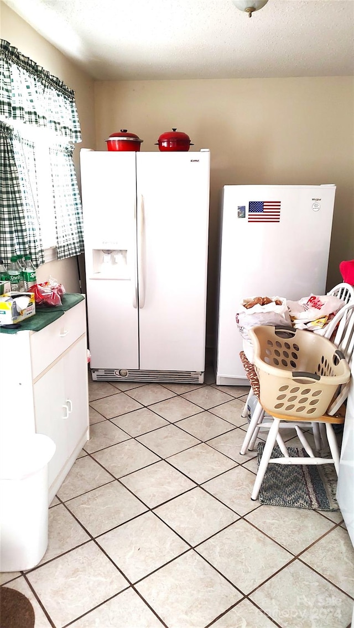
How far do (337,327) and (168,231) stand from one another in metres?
1.33

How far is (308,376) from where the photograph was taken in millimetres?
1799

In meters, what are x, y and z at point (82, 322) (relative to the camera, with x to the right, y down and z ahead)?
(-0.52, 0.05, 2.36)

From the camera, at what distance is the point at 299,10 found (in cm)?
227

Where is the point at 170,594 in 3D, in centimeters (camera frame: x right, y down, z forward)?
(-2, 100, 154)

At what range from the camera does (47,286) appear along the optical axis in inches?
83.4

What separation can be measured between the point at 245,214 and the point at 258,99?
48.0 inches

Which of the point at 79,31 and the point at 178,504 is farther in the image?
the point at 79,31

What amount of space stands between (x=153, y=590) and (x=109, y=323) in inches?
76.7

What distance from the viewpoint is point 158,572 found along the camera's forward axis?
1.64 metres

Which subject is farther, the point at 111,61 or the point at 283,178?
the point at 283,178

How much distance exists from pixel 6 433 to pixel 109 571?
0.67 meters

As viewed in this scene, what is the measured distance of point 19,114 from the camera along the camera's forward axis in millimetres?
2227

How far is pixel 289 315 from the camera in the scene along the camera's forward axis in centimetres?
246

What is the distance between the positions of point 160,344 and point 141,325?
208 mm

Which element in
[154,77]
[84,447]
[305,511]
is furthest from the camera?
[154,77]

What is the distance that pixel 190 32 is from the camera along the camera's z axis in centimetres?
255

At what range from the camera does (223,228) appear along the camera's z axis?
3012 mm

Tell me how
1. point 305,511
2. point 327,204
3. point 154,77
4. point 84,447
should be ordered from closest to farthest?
point 305,511
point 84,447
point 327,204
point 154,77

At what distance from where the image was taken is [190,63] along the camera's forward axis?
3.12m

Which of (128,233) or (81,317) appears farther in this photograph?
(128,233)

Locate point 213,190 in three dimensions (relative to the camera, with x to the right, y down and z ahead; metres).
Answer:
(0.32, -1.07, 3.73)

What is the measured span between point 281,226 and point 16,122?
1.75m
